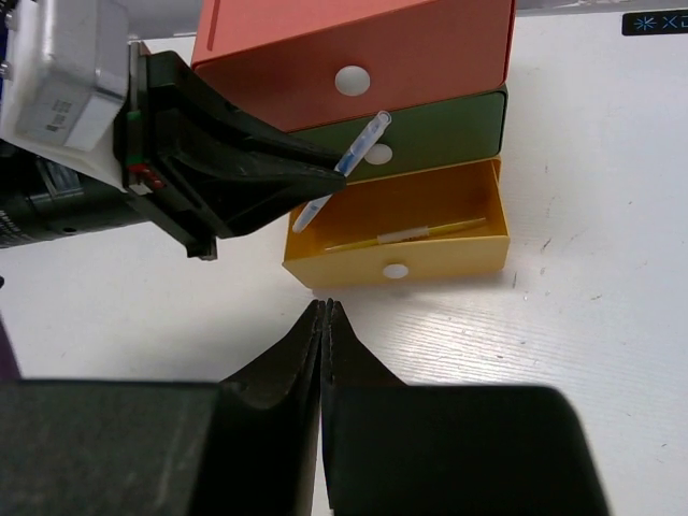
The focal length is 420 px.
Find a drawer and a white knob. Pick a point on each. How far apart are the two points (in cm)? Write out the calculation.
Drawer: at (273, 56), depth ≈ 24.6 cm
White knob: at (352, 81), depth ≈ 25.5 cm
Difference in the image plane ≈ 4.7 cm
Depth difference = 25.5 - 24.6 = 0.9 cm
Straight-line distance = √(difference in the image plane² + depth difference²) = √(4.7² + 0.9²) = 4.8 cm
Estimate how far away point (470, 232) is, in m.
0.392
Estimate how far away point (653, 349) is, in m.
0.316
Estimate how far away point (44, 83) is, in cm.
13.0
